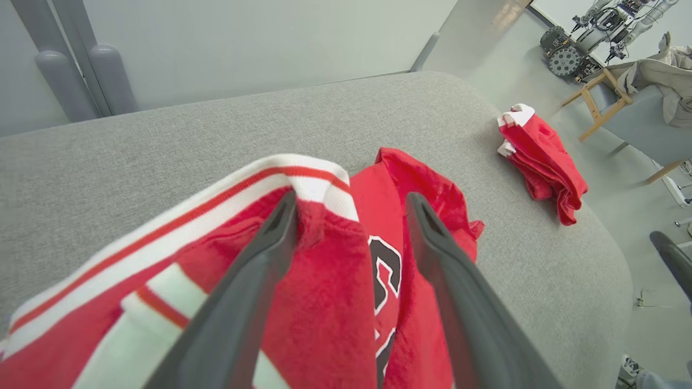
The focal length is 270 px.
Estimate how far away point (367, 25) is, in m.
0.699
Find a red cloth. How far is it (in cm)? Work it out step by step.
Pixel: (541, 160)
Edges: (511, 111), (574, 213)
Size in the image = √((574 - 511)² + (213 - 111)²) = 120 px
True size ≈ 17.1 cm
Distance from the camera = focal length · true size / size in the image = 270 · 17.1 / 120 = 38.5 cm
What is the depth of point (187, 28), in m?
0.461
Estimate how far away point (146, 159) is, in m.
0.209
